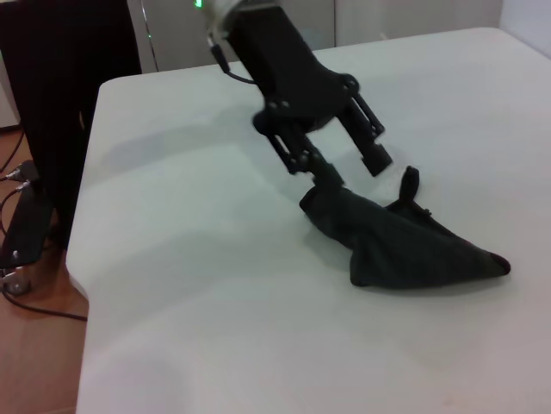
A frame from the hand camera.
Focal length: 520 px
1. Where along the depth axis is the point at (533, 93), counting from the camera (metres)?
0.627
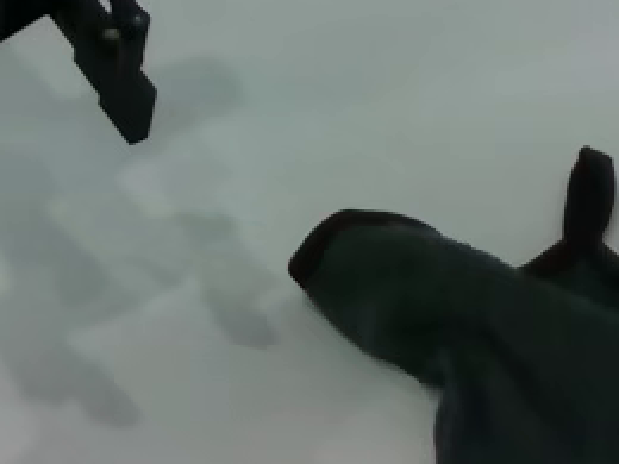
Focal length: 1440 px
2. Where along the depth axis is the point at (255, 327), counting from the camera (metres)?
0.457
